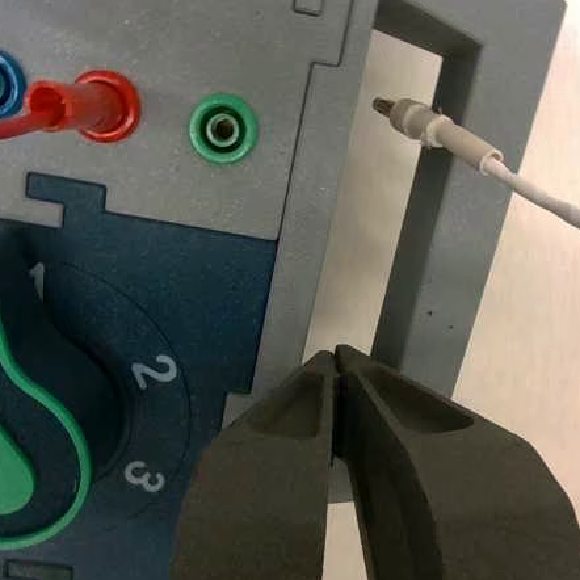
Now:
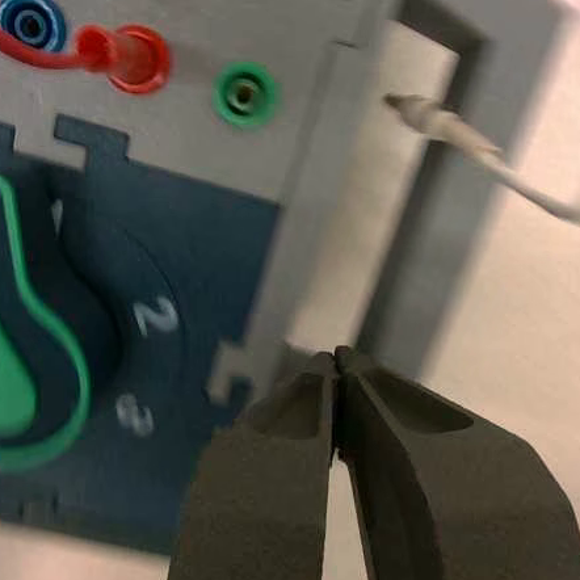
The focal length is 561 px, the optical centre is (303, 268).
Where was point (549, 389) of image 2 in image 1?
hidden
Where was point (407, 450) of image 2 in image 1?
on the gripper
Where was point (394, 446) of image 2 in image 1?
on the gripper
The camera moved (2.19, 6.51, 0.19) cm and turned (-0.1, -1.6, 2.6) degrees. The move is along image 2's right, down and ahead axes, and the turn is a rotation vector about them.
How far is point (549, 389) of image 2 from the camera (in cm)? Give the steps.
Match in image 1: hidden, so can't triangulate
Estimated depth: about 23.5 cm
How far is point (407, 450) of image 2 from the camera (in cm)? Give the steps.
Match in image 1: it moves with the camera, so can't triangulate
Estimated depth: about 8.2 cm
